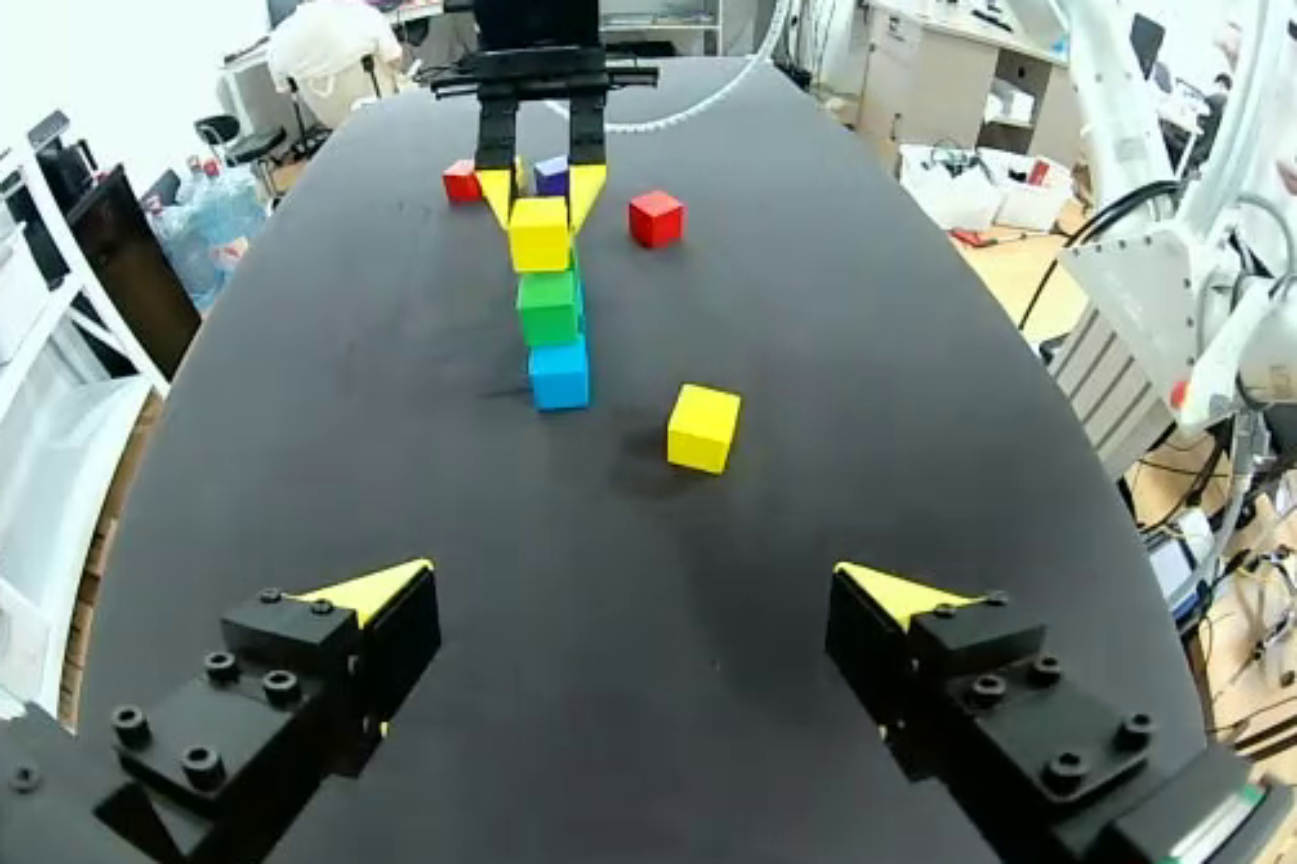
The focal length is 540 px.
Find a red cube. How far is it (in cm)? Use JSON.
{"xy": [653, 212], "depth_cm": 39.7}
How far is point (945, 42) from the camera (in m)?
1.466
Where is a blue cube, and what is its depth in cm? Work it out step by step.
Position in the image: (558, 367)
Opposite edges: (556, 346), (562, 408)
Span in the image = √((562 - 556)² + (408 - 346)²) = 62 px
Real span ≈ 3.5 cm
Depth = focal length · real span / span in the image = 540 · 3.5 / 62 = 30.5 cm
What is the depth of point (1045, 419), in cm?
28.8
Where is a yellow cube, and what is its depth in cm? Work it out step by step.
Position in the image: (705, 413)
Opposite edges: (691, 468), (710, 390)
Span in the image = √((710 - 691)² + (468 - 390)²) = 80 px
Real span ≈ 4.1 cm
Depth = focal length · real span / span in the image = 540 · 4.1 / 80 = 27.7 cm
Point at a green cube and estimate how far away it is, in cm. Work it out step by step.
Position in the image: (545, 303)
Opposite edges: (546, 275), (551, 345)
Span in the image = √((551 - 546)² + (345 - 275)²) = 70 px
Real span ≈ 3.9 cm
Depth = focal length · real span / span in the image = 540 · 3.9 / 70 = 30.1 cm
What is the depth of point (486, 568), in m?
0.247
